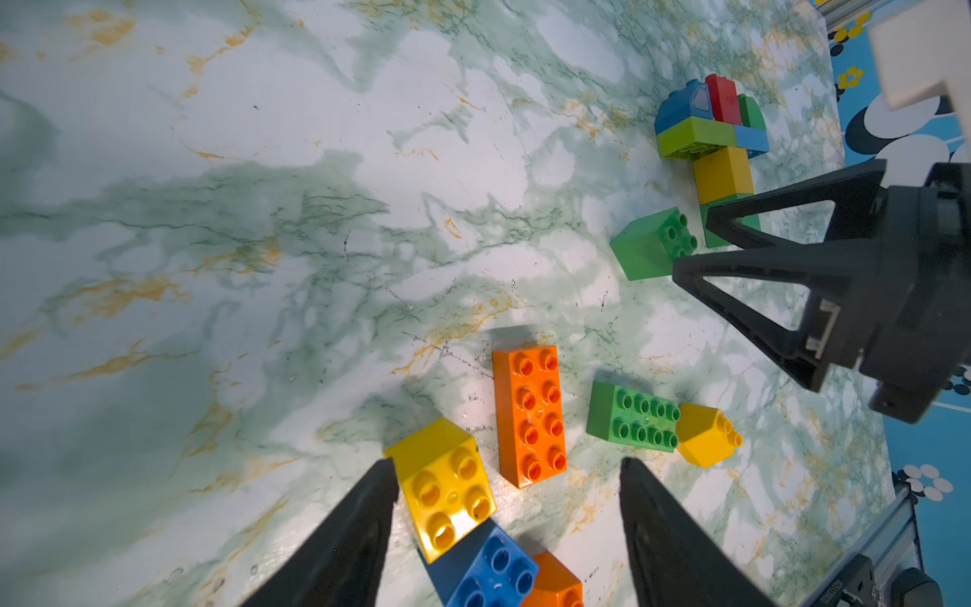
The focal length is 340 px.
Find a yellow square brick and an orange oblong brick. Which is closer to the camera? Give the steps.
Yellow square brick: pixel (447, 489), depth ≈ 13.3 cm
Orange oblong brick: pixel (529, 415), depth ≈ 17.9 cm
Comparison: 13.3 < 17.9
Answer: yellow square brick
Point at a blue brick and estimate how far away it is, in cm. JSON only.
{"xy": [489, 573], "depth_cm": 13.9}
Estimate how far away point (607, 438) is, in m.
0.204
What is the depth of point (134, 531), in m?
0.118
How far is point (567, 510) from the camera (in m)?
0.207
